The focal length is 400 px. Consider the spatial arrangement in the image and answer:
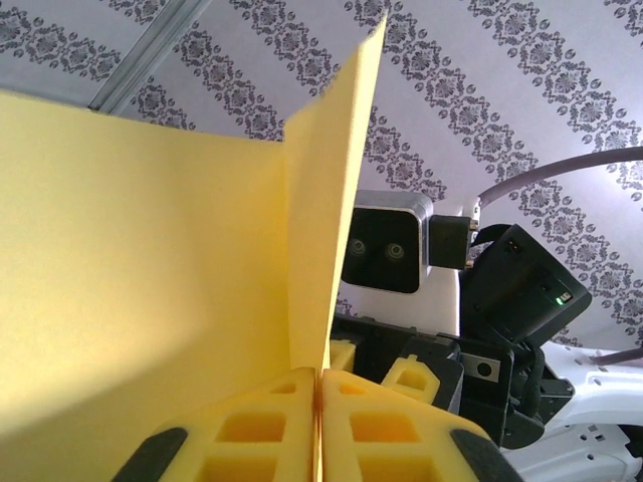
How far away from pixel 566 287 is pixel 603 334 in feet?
1.931

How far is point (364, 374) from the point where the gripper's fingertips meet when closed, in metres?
0.100

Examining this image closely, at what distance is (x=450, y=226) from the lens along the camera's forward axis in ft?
0.550

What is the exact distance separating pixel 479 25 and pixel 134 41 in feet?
1.947

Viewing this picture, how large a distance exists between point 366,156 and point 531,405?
1.648 ft

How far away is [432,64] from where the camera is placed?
25.24 inches

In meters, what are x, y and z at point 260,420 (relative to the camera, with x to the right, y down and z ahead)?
(-0.010, 0.033, 0.073)

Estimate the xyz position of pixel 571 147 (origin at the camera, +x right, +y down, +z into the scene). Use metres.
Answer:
(0.407, -0.155, 0.621)

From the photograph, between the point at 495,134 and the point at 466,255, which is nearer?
the point at 466,255

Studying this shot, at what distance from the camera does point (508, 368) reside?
0.564ft

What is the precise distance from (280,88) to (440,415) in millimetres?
707

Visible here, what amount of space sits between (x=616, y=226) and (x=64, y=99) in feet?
3.171

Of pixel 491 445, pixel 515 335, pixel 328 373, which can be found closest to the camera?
pixel 491 445

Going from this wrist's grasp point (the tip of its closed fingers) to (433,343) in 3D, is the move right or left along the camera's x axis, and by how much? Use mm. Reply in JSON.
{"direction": "right", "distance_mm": 50}

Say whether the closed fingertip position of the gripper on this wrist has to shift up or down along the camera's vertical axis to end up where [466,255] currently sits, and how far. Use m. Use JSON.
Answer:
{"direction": "up", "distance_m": 0.029}

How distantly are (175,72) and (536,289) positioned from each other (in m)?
0.736

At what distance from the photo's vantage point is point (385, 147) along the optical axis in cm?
67.8

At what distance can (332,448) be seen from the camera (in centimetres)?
6.0

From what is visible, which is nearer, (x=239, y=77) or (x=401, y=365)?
(x=401, y=365)

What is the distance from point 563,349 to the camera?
1.074 ft

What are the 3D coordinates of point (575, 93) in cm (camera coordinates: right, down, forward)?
(40.5, -23.4, 60.8)

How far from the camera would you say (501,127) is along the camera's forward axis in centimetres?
63.6

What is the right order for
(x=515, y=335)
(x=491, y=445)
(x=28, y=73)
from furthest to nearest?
(x=28, y=73)
(x=515, y=335)
(x=491, y=445)

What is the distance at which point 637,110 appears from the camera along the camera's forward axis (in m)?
0.596

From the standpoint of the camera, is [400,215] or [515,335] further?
[515,335]

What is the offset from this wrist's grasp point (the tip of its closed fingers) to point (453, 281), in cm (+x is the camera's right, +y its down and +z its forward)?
(6.3, -1.7, 8.9)

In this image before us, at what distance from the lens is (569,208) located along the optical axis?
2.124 ft
